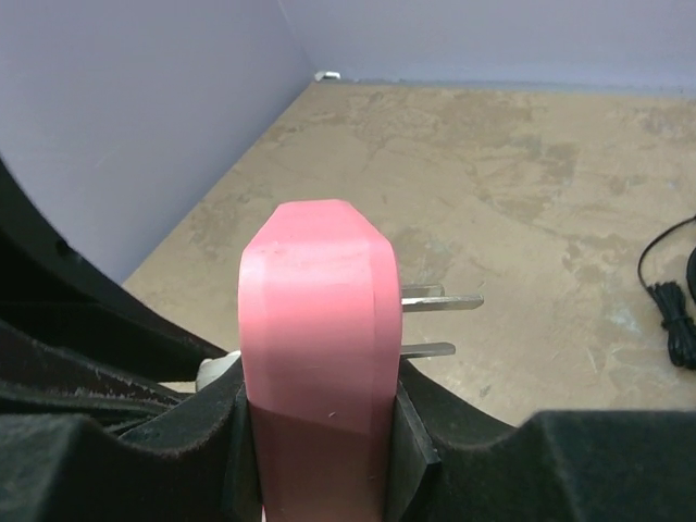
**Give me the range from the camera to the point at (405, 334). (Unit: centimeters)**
about 39.4 centimeters

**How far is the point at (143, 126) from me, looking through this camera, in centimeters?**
about 60.3 centimeters

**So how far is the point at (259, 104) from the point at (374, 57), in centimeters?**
about 18.7 centimeters

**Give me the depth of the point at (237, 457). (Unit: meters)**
about 0.082 meters

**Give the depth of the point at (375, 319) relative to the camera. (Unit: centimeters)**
about 8.5 centimeters

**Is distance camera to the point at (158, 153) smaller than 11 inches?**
no

